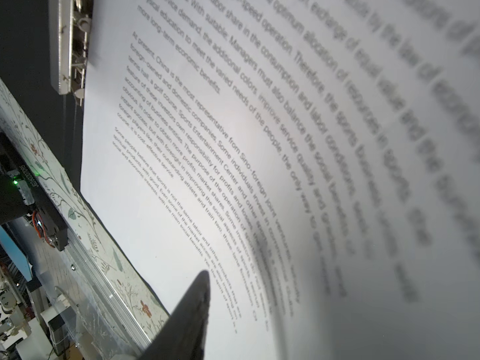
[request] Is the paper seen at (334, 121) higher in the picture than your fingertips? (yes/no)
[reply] Yes
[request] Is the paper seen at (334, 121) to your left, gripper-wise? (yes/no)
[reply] No
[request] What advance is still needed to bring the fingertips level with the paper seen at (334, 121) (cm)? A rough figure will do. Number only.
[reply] 1
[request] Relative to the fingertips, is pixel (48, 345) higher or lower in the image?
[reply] Lower
